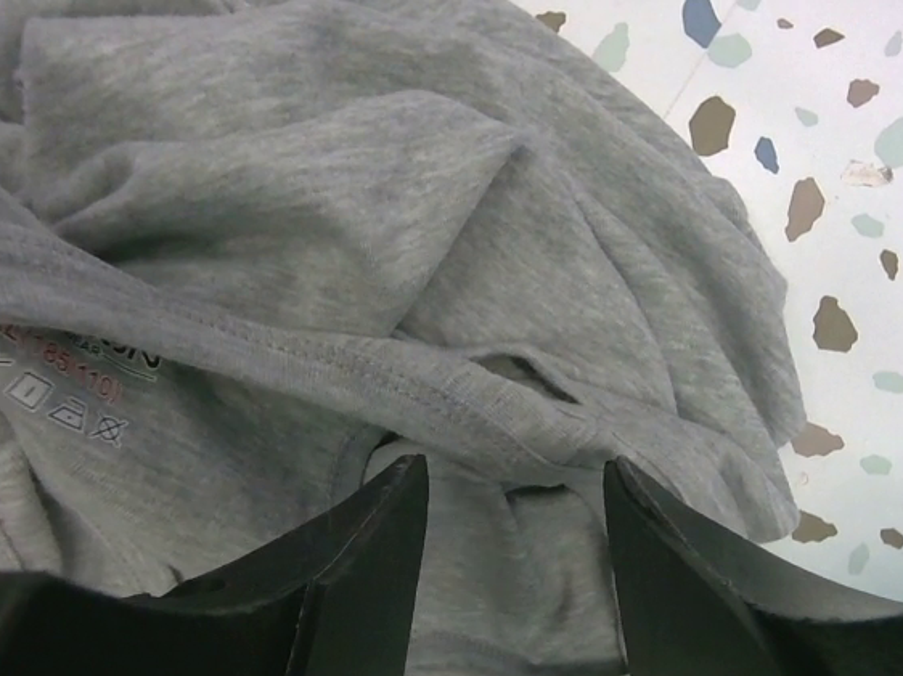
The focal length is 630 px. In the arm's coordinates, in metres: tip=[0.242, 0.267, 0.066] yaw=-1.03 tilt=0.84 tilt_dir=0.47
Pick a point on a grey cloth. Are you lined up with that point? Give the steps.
Grey cloth: at (315, 240)
Spot straight below the gripper: (511, 467)
Gap right in the picture ≈ -0.043 m
Gap up in the picture ≈ 0.053 m
Picture right, in the arm's axes = (cos(yaw), sin(yaw)) = (cos(-1.03), sin(-1.03)) = (0.515, -0.857)
Picture up, in the arm's axes = (-sin(yaw), cos(yaw)) = (0.857, 0.515)
Move = gap right × picture right + gap up × picture up = -0.043 × (0.515, -0.857) + 0.053 × (0.857, 0.515) = (0.023, 0.064) m
New position = tip + move = (0.242, 0.267) + (0.023, 0.064) = (0.265, 0.331) m
Length of the move = √(0.023² + 0.064²) = 0.068 m
Lined up (within 0.02 m)? 0.068 ≥ 0.02, so no
